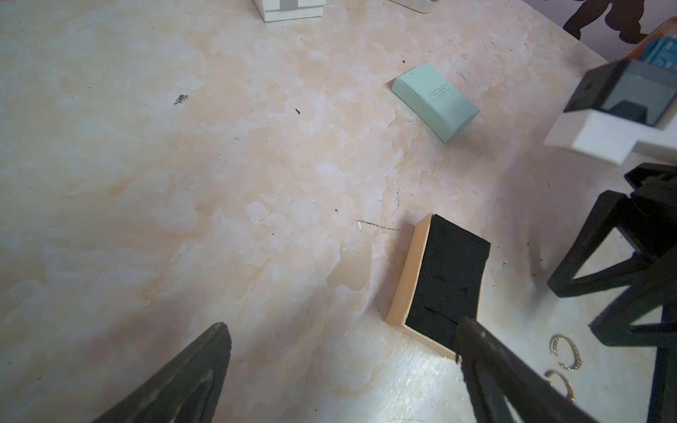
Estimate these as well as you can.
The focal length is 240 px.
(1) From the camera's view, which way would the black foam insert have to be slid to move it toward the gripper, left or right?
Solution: left
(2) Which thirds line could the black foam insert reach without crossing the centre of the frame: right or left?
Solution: right
